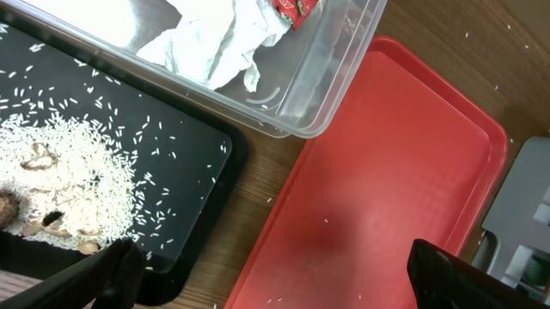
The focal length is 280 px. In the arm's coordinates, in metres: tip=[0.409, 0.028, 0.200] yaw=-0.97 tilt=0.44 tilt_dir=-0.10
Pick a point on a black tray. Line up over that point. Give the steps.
Black tray: at (209, 144)
Where the gripper would land: (216, 163)
Offset right in the image ≈ -0.007 m
Offset up in the image ≈ 0.021 m
Image right, in the arm's axes = (cos(yaw), sin(yaw)) = (cos(-0.97), sin(-0.97)) = (0.565, -0.825)
Image up, in the arm's axes = (-sin(yaw), cos(yaw)) = (0.825, 0.565)
Move = offset right · image right + offset up · image up = -0.007 · (0.565, -0.825) + 0.021 · (0.825, 0.565) = (0.013, 0.018) m
New position = tip + move = (0.409, 0.028) + (0.013, 0.018) = (0.422, 0.046) m
Distance to move = √(0.013² + 0.018²) = 0.022 m
Lined up before the move (within 0.02 m)? 0.022 ≥ 0.02, so no
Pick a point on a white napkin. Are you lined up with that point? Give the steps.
White napkin: at (204, 50)
Where the gripper would land: (216, 163)
Offset right in the image ≈ -0.012 m
Offset up in the image ≈ 0.106 m
Image right, in the arm's axes = (cos(yaw), sin(yaw)) = (cos(-0.97), sin(-0.97)) = (0.565, -0.825)
Image up, in the arm's axes = (-sin(yaw), cos(yaw)) = (0.825, 0.565)
Move = offset right · image right + offset up · image up = -0.012 · (0.565, -0.825) + 0.106 · (0.825, 0.565) = (0.081, 0.070) m
New position = tip + move = (0.409, 0.028) + (0.081, 0.070) = (0.490, 0.098) m
Distance to move = √(0.081² + 0.070²) = 0.107 m
Lined up (within 0.02 m)? 0.107 ≥ 0.02, so no
